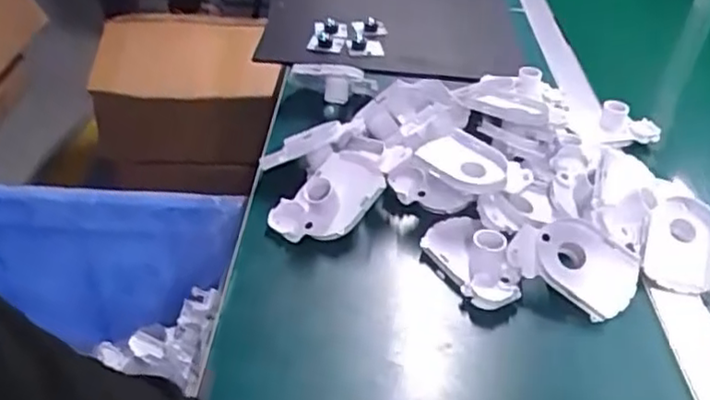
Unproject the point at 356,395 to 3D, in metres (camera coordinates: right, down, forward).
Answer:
(0.001, 0.139, 0.468)

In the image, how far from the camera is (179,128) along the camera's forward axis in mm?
1424

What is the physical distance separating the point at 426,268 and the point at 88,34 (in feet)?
7.030

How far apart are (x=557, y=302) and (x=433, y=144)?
0.194 m

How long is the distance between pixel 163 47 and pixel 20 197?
90.3 centimetres

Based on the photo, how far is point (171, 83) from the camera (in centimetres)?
163.8

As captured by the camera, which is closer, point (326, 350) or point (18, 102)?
point (326, 350)

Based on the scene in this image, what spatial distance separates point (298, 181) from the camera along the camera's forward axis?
623 mm

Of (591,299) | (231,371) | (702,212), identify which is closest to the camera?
(231,371)

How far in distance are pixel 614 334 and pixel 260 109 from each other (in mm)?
982

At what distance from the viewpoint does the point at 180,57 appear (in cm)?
162.6

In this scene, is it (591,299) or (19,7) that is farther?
(19,7)

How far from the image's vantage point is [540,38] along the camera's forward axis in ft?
3.384

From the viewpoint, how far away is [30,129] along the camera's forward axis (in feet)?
5.676

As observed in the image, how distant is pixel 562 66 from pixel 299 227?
2.173 ft

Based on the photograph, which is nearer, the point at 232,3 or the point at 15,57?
the point at 15,57

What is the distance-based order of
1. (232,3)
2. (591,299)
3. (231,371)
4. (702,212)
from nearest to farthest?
(231,371) → (591,299) → (702,212) → (232,3)

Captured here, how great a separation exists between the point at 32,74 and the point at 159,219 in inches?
43.53

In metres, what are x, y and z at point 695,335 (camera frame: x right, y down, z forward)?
(0.299, 0.118, 0.580)

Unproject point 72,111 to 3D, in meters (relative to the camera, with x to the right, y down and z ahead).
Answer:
(-0.740, -0.233, 1.731)

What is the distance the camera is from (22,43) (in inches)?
66.40

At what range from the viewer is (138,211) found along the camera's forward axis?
841 mm

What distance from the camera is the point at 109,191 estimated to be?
826mm
